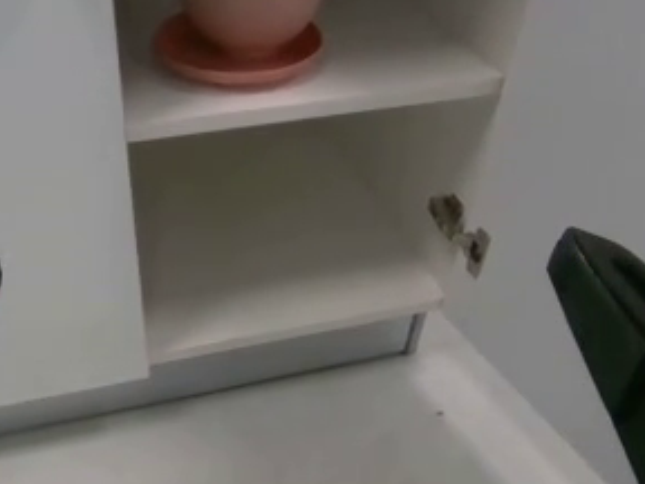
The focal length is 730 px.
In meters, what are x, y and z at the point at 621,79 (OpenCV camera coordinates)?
(0.234, -0.126, 0.624)

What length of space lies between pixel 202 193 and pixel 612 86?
0.530 meters

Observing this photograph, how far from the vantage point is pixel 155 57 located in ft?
2.368

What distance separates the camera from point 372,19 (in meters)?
0.821

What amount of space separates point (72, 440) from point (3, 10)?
499mm

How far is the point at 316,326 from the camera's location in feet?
2.779

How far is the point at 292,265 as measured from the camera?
2.981ft

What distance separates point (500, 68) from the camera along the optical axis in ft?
2.423

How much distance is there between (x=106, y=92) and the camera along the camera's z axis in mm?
582

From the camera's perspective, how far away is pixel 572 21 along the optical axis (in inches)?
25.71

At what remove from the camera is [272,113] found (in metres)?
0.666

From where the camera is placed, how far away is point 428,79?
0.722 meters

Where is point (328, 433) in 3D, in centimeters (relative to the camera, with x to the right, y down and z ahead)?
(0.6, 22.9, 85.7)

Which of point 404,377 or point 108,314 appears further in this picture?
point 404,377

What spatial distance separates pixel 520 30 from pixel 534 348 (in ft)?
1.023

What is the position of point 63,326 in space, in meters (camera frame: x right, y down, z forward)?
(-0.257, 0.084, 0.696)

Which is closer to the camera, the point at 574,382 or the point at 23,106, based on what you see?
the point at 23,106

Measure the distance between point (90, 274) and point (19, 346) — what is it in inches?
4.27

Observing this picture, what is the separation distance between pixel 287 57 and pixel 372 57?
0.305ft

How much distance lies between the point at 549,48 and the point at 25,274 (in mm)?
508

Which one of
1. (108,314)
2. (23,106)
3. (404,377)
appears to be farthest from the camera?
(404,377)

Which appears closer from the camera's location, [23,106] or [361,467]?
[23,106]

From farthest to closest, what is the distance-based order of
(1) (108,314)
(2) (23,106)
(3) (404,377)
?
(3) (404,377) → (1) (108,314) → (2) (23,106)
